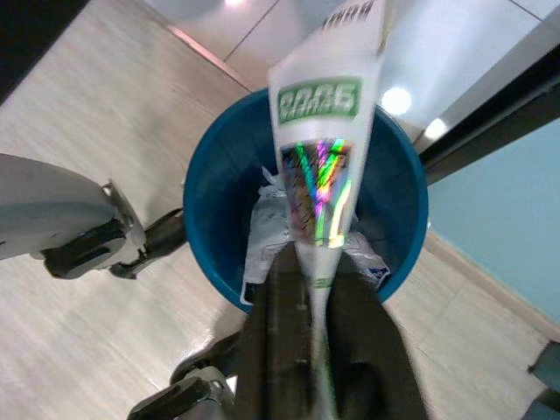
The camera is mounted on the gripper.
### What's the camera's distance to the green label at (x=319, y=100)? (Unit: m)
0.074 meters

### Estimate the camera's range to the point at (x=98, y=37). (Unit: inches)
30.1 inches

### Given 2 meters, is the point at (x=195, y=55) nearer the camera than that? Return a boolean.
true

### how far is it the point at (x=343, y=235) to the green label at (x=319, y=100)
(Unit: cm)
3.0 centimeters

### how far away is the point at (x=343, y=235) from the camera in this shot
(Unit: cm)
7.9 centimeters

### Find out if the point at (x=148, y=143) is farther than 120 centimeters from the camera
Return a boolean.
false

